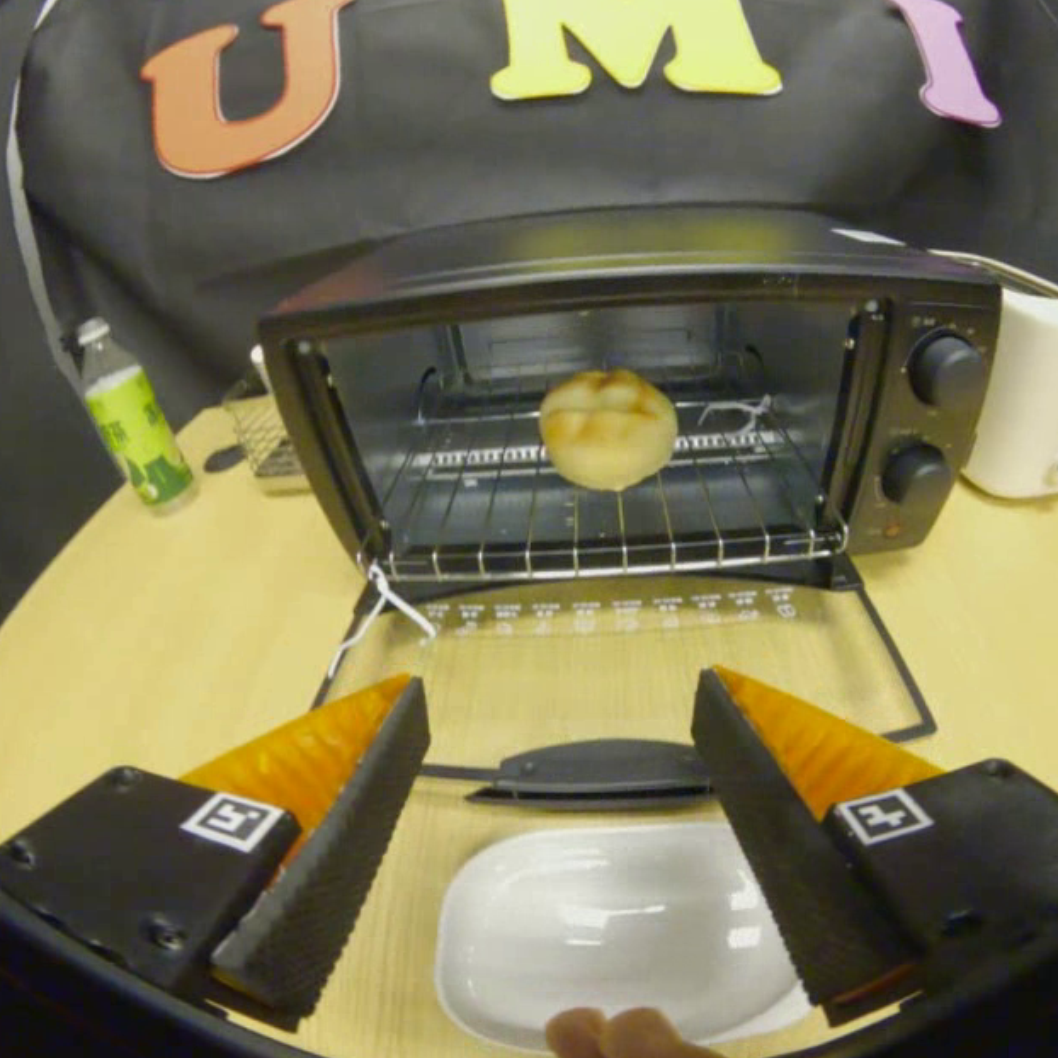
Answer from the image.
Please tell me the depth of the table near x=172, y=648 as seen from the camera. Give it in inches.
Depth: 10.7 in.
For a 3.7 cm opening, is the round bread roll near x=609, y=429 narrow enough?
no
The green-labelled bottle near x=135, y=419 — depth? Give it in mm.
356 mm, roughly.
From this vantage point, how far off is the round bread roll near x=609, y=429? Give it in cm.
The round bread roll near x=609, y=429 sits about 24.6 cm away.
